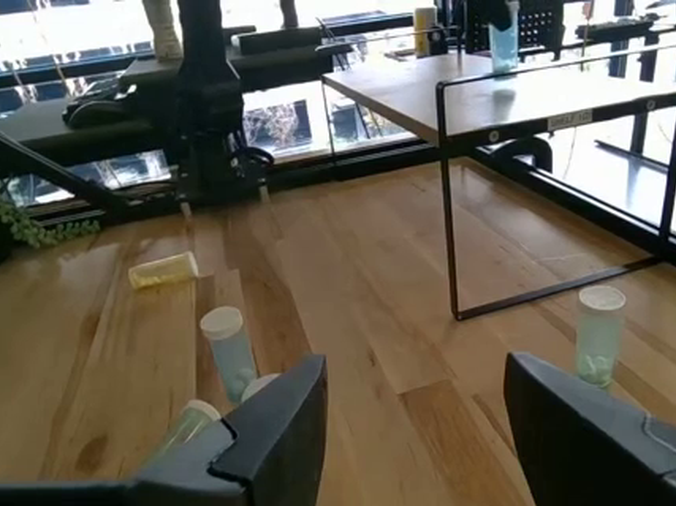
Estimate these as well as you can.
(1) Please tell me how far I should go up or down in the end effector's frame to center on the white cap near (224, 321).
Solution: Down: 8.3 cm
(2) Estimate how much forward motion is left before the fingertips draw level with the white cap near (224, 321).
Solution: 20.6 cm
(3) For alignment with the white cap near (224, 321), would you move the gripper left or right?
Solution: Left
